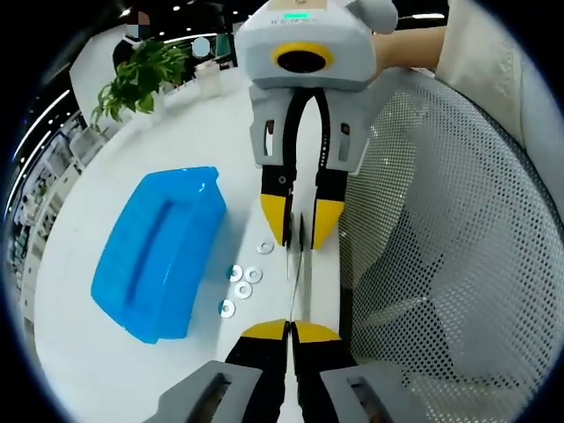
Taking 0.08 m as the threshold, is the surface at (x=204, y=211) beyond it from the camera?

yes

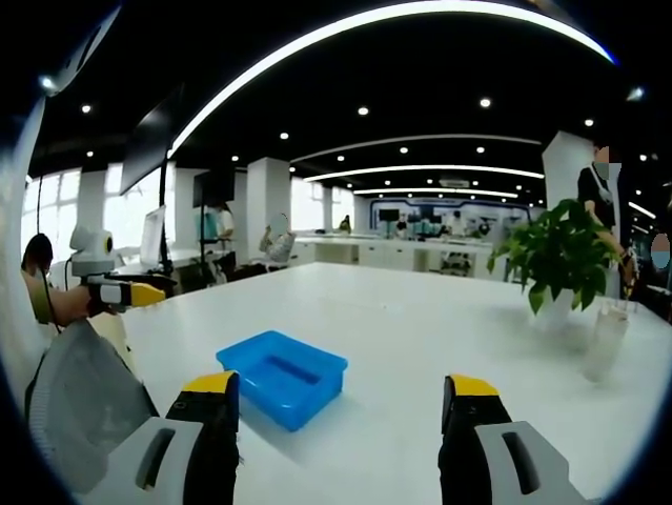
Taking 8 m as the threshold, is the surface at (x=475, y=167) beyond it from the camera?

no

